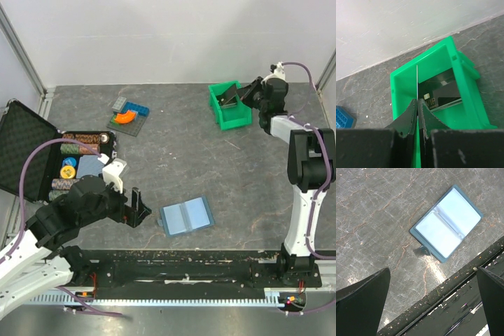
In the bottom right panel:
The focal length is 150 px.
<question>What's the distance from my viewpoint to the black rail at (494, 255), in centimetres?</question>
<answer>Depth: 38.4 cm.</answer>
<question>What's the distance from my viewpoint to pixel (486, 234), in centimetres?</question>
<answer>Depth: 37.0 cm.</answer>
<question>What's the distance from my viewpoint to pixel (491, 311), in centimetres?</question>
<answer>Depth: 10.8 cm.</answer>
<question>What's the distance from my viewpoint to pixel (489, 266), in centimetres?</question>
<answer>Depth: 36.5 cm.</answer>
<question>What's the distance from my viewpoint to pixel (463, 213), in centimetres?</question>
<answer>Depth: 34.0 cm.</answer>
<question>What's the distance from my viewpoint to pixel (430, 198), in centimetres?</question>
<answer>Depth: 34.2 cm.</answer>
